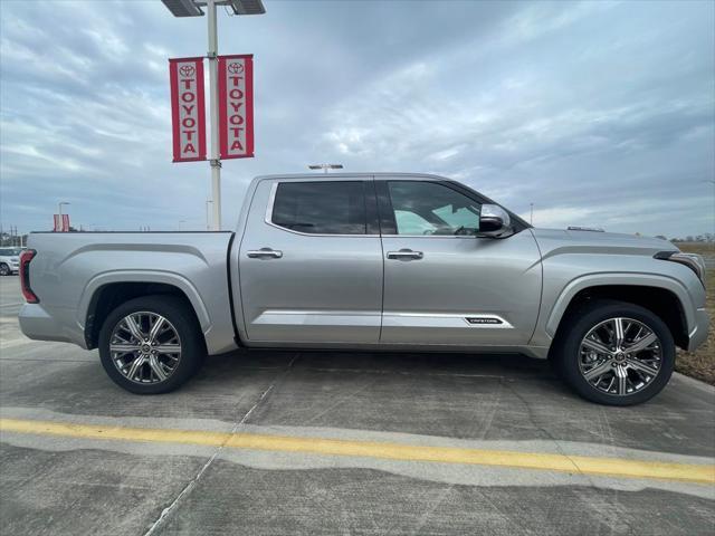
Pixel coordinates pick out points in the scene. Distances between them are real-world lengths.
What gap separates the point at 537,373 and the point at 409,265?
6.35 feet

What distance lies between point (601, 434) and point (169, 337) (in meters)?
3.56

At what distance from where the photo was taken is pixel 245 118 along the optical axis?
6.98 metres

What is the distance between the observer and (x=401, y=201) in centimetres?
329

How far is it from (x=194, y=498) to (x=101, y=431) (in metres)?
1.23

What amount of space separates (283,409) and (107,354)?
167 cm

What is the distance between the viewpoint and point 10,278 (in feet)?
62.4

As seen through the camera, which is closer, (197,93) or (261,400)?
(261,400)

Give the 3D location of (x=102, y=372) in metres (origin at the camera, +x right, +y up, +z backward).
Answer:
(-2.72, -1.11, -3.85)

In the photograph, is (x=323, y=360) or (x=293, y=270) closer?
(x=293, y=270)

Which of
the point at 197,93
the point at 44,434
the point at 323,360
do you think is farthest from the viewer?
the point at 197,93

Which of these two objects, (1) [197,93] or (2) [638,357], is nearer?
(2) [638,357]

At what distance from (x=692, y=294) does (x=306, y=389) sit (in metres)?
3.34

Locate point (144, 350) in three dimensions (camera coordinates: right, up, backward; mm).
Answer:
(-1866, -720, -3164)

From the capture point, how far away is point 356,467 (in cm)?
224

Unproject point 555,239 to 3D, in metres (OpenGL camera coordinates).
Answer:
(1.70, 0.24, -3.09)

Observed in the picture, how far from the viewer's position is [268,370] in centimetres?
380

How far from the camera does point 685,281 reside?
2945 millimetres

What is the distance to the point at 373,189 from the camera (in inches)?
131

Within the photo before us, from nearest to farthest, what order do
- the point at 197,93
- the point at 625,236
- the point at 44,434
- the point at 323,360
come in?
the point at 44,434 < the point at 625,236 < the point at 323,360 < the point at 197,93

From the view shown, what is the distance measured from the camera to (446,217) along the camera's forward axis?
3223 millimetres

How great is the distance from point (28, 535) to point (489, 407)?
298 cm

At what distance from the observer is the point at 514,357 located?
13.8 feet
